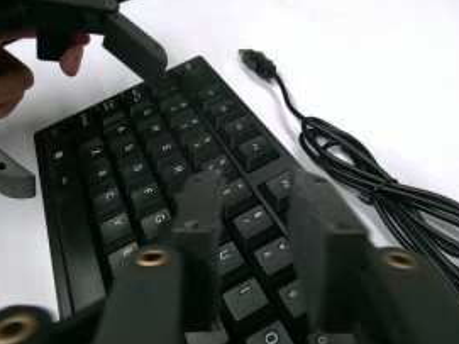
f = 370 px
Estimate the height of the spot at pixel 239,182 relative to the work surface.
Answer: roughly 0.021 meters
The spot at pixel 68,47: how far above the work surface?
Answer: roughly 0.062 meters
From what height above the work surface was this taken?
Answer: roughly 0.157 meters
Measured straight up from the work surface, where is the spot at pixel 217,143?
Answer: roughly 0.020 meters
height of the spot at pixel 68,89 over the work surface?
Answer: roughly 0.000 meters
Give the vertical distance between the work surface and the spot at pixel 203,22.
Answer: roughly 0.000 meters
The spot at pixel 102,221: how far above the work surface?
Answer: roughly 0.018 meters
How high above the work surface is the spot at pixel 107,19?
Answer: roughly 0.070 meters
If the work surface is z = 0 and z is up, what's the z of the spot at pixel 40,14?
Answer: roughly 0.084 meters
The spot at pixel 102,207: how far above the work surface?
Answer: roughly 0.018 meters
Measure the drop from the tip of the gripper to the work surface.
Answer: roughly 0.066 meters
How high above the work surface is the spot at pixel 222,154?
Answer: roughly 0.019 meters
